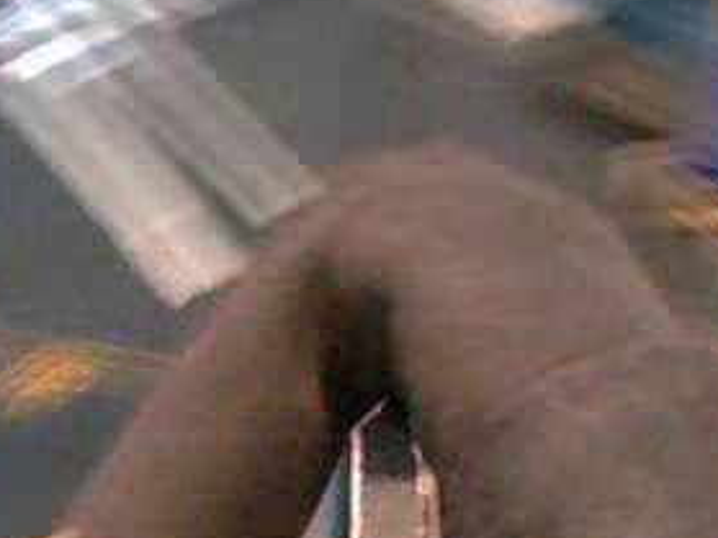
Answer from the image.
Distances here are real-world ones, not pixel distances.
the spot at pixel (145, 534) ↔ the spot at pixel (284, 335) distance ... 2.5 cm
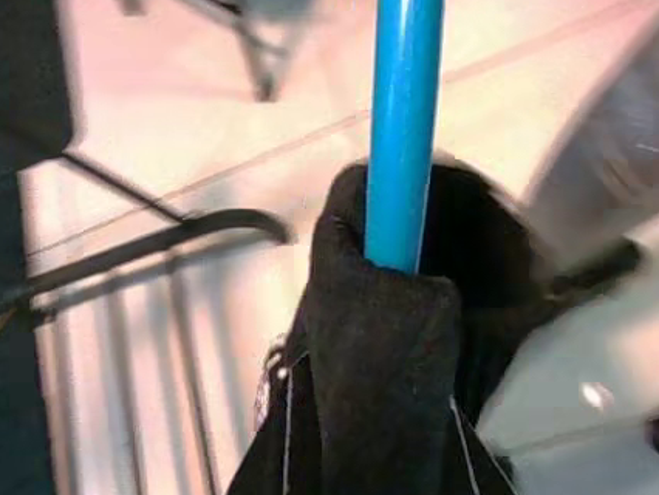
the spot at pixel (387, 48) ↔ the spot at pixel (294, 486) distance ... 5.0 cm
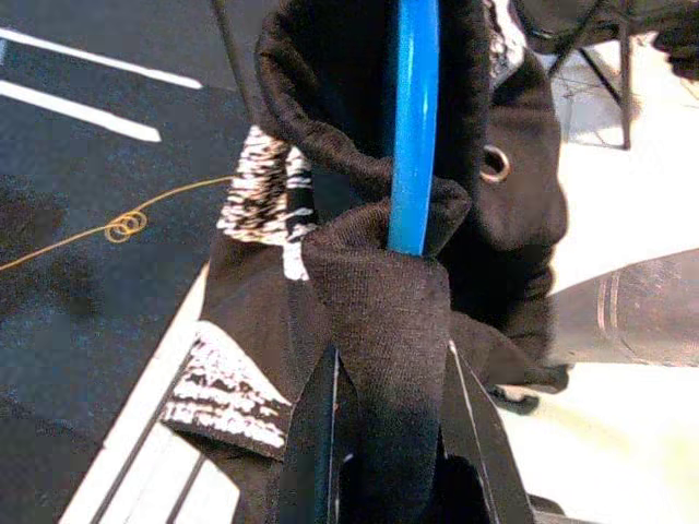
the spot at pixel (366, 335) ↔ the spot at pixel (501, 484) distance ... 2.8 cm
